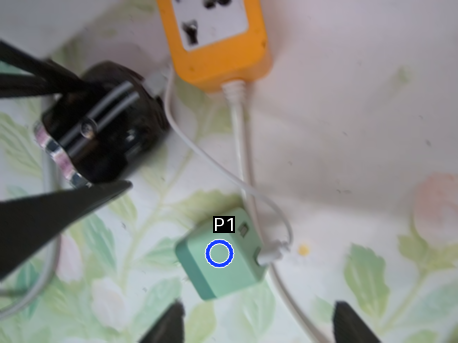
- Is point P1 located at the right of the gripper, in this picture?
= No.
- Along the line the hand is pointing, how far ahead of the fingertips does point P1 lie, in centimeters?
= 4.2
